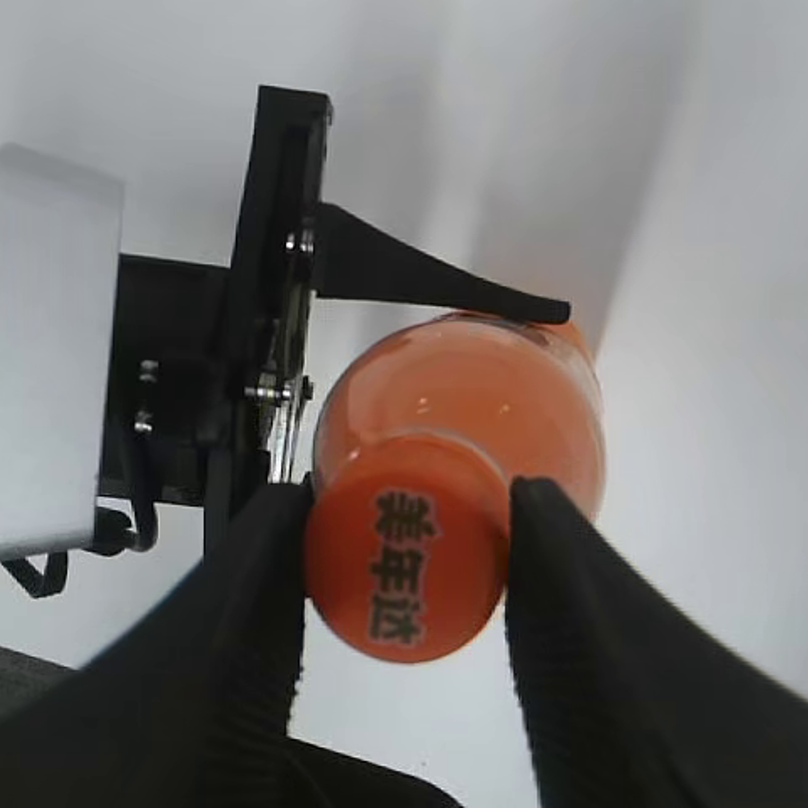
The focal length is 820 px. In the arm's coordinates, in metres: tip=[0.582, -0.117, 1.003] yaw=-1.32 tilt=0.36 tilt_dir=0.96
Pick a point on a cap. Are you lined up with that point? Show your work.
Cap: pixel (401, 571)
Going straight down, the gripper lands at: (409, 545)
Gap right in the image ≈ 0.000 m
Gap up in the image ≈ -0.001 m
Image right, in the arm's axes = (cos(yaw), sin(yaw)) = (cos(-1.32), sin(-1.32)) = (0.248, -0.969)
Image up, in the arm's axes = (-sin(yaw), cos(yaw)) = (0.969, 0.248)
Move = gap right × image right + gap up × image up = 0.000 × (0.248, -0.969) + (-0.001) × (0.969, 0.248) = (-0.001, 0.000) m
Target = tip + move = (0.582, -0.117) + (-0.001, 0.000) = (0.581, -0.117) m
Distance to move = √((-0.001)² + 0.000²) = 0.001 m
Lined up (within 0.02 m)? 0.001 < 0.02, so yes
